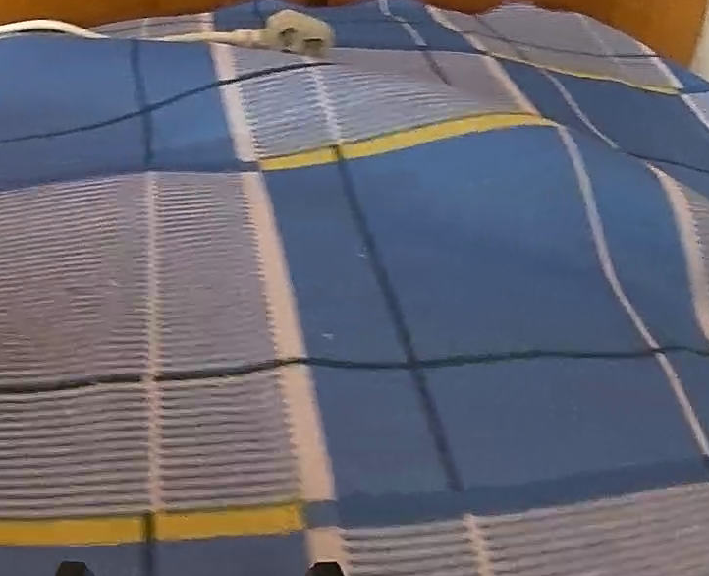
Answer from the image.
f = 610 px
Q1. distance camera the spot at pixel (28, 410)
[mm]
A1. 146mm.

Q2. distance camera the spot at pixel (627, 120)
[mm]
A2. 344mm.

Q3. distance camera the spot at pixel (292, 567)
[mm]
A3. 125mm.

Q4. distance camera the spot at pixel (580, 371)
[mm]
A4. 186mm.

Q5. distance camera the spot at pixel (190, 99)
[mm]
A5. 257mm.

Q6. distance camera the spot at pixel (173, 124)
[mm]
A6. 255mm.

